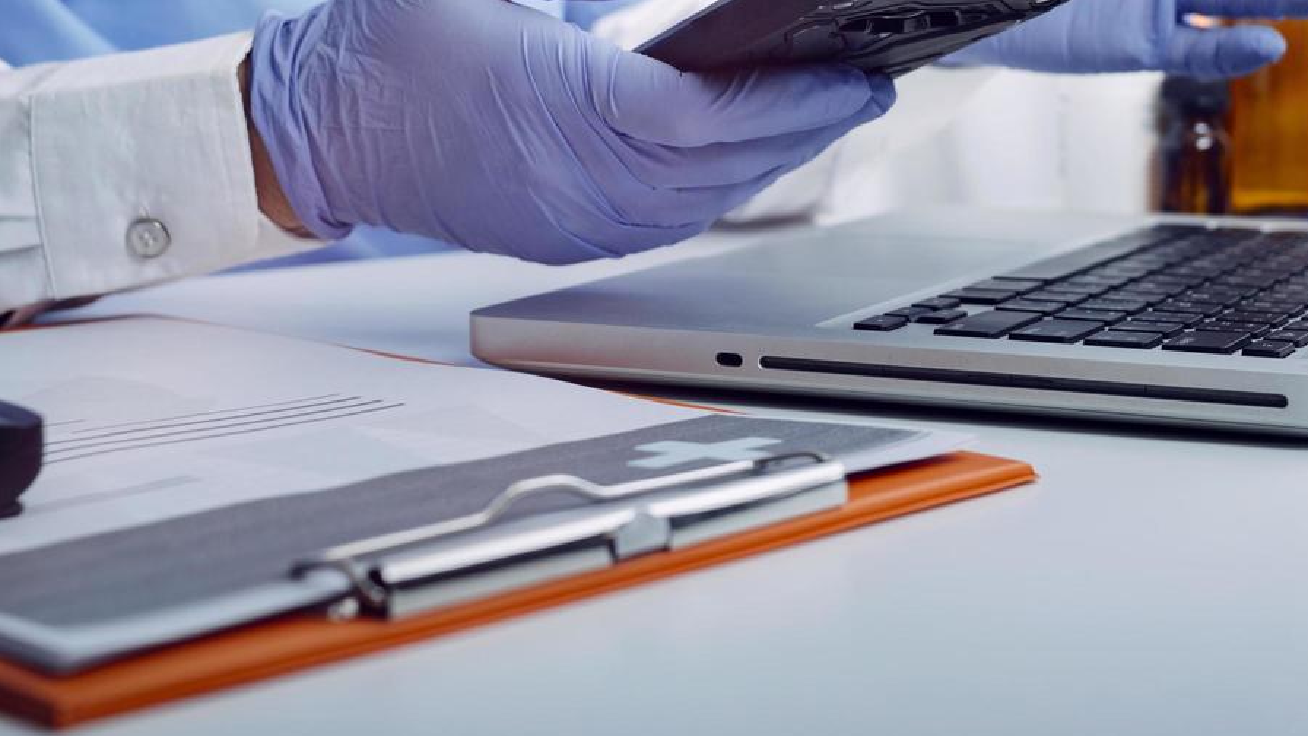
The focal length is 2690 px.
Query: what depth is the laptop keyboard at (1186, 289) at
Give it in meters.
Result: The camera sees the laptop keyboard at (1186, 289) at a depth of 0.713 meters.
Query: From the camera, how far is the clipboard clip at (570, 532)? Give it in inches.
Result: In this image, the depth of the clipboard clip at (570, 532) is roughly 19.9 inches.
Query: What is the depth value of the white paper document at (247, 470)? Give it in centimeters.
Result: The distance between the lens and the white paper document at (247, 470) is 55.3 centimeters.
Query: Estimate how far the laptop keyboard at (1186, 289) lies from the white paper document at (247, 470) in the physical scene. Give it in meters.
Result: The distance separating the white paper document at (247, 470) and the laptop keyboard at (1186, 289) is roughly 0.277 meters.
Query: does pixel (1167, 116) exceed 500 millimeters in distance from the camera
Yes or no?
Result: yes
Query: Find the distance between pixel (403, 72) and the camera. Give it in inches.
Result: Measured from the camera, pixel (403, 72) is 29.8 inches away.
